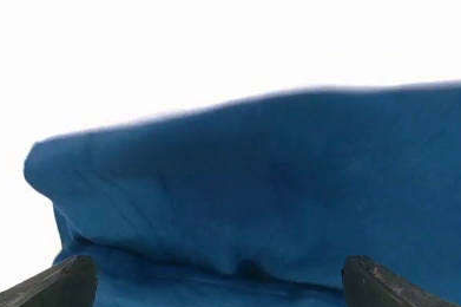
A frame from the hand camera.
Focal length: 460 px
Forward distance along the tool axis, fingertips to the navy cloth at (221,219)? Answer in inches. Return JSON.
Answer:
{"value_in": 0.9}
